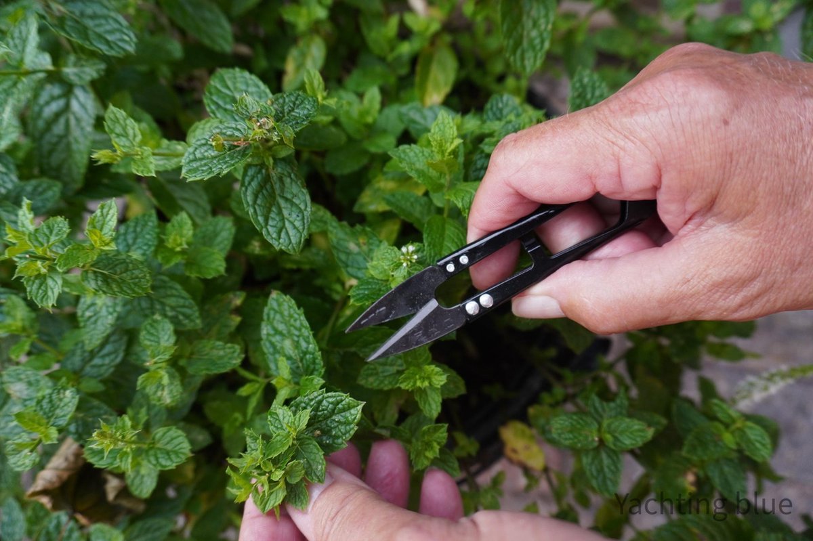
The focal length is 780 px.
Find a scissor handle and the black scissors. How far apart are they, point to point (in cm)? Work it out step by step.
Scissor handle: at (545, 261), depth ≈ 24.5 cm
Black scissors: at (496, 293), depth ≈ 24.2 cm
Offset across the image ≈ 1.9 cm
Depth offset = 24.5 - 24.2 = 0.3 cm
Straight-line distance = √(offset across the image² + depth offset²) = √(1.9² + 0.3²) = 1.9 cm
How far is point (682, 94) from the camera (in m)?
0.214
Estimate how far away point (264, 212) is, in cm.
22.9
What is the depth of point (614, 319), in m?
0.235
